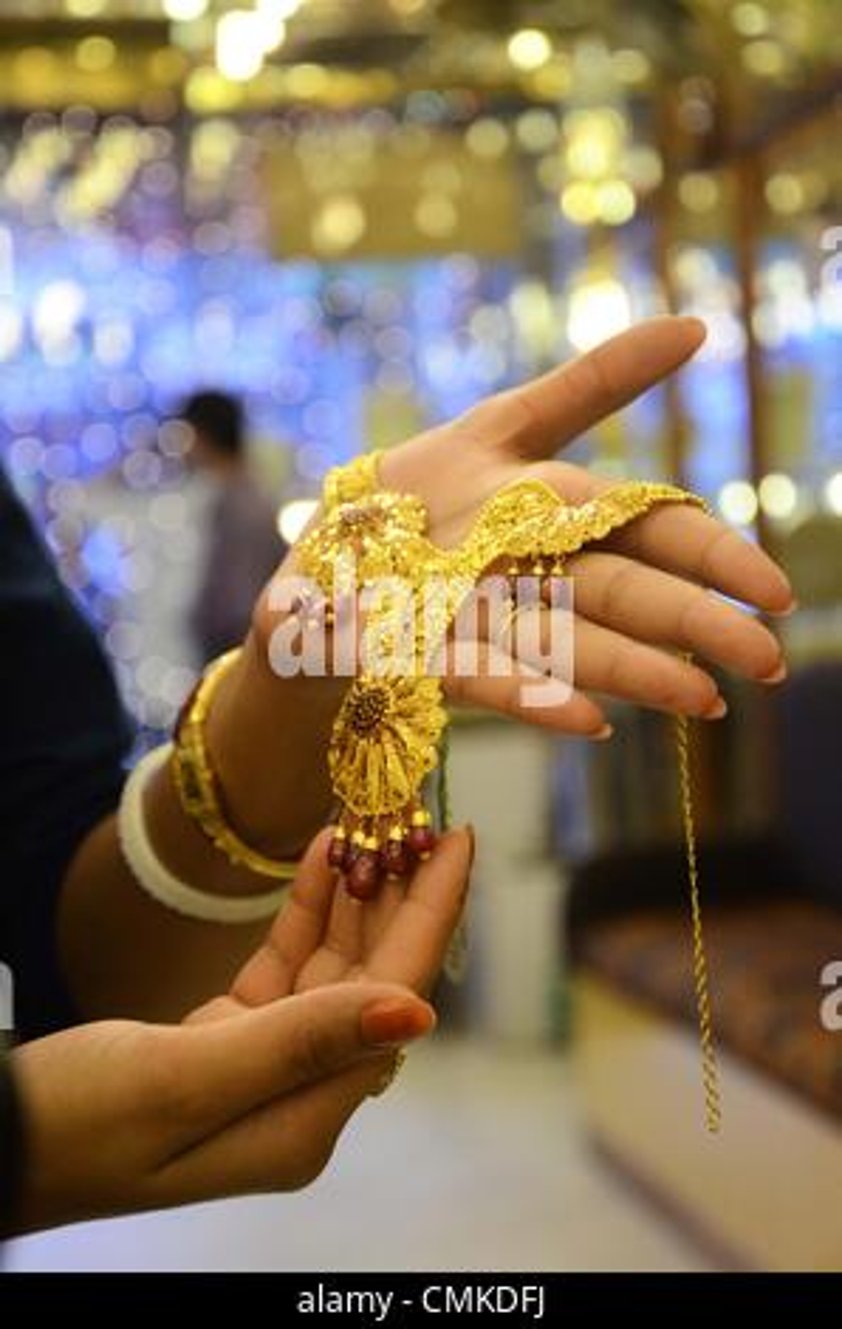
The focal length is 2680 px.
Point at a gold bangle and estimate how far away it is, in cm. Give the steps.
Pixel: (207, 781)
Edges: (199, 682), (238, 866)
Apparent span = √((238 - 199)² + (866 - 682)²) = 188 px
Physical span ≈ 6.0 cm
Distance = focal length × physical span / apparent span = 2680 × 6.0 / 188 = 85.5 cm
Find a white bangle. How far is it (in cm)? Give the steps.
Pixel: (162, 875)
Edges: (122, 793), (230, 920)
Apparent span = √((230 - 122)² + (920 - 793)²) = 167 px
Physical span ≈ 5.5 cm
Distance = focal length × physical span / apparent span = 2680 × 5.5 / 167 = 88.3 cm
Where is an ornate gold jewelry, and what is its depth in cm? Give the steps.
Pixel: (413, 697)
Edges: (374, 453), (713, 1126)
Apparent span = √((713 - 374)² + (1126 - 453)²) = 754 px
Physical span ≈ 21.4 cm
Distance = focal length × physical span / apparent span = 2680 × 21.4 / 754 = 76.1 cm
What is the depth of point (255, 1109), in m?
0.72
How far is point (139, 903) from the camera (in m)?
0.90
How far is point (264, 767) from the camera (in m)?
0.83
